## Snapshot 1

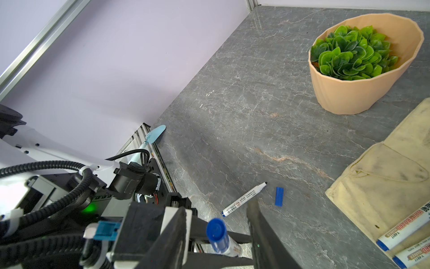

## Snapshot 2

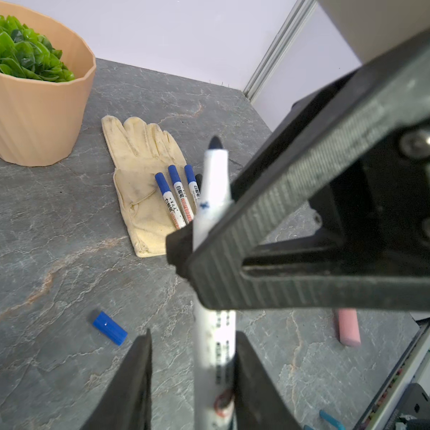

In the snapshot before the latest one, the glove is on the right.
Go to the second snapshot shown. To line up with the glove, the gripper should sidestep left.
